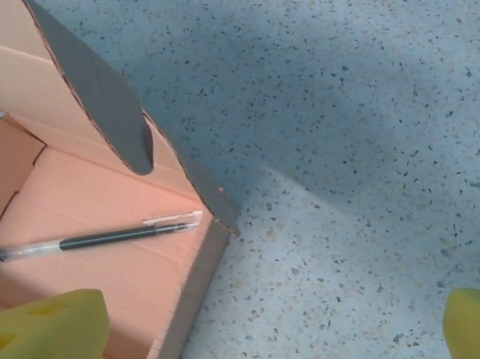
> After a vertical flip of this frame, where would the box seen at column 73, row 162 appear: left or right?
left
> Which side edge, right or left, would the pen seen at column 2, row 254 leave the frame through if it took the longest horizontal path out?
right
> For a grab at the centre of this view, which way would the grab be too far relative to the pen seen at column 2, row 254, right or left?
right
